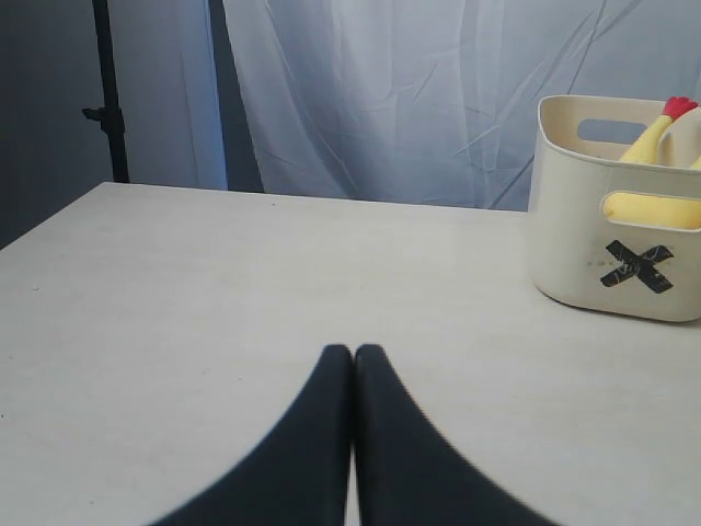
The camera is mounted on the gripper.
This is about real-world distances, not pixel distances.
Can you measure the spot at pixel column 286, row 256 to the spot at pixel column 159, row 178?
640 mm
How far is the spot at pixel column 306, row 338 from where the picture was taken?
443 mm
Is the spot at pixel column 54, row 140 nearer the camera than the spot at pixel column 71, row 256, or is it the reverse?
The spot at pixel column 71, row 256
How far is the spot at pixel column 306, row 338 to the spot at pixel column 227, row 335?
65 mm
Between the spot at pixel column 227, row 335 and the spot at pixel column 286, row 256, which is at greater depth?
The spot at pixel column 286, row 256
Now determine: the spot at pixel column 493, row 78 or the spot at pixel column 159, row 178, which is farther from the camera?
The spot at pixel column 159, row 178
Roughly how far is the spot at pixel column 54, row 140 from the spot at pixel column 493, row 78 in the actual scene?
789 mm
